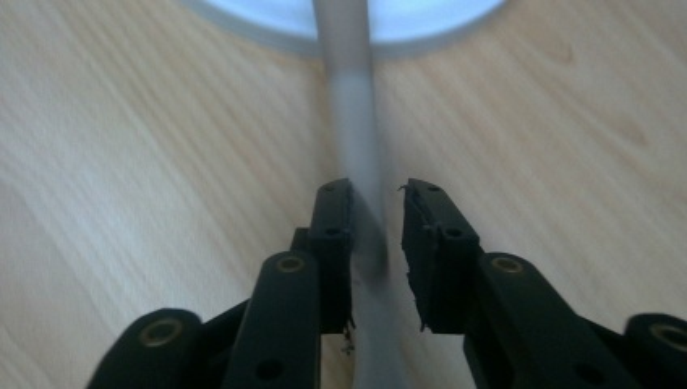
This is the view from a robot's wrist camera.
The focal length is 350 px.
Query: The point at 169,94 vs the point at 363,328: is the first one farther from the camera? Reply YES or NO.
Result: YES
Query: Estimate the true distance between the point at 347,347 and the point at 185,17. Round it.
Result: 13cm
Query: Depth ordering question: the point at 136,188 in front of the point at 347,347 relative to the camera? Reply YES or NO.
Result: NO
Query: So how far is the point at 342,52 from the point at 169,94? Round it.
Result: 7cm
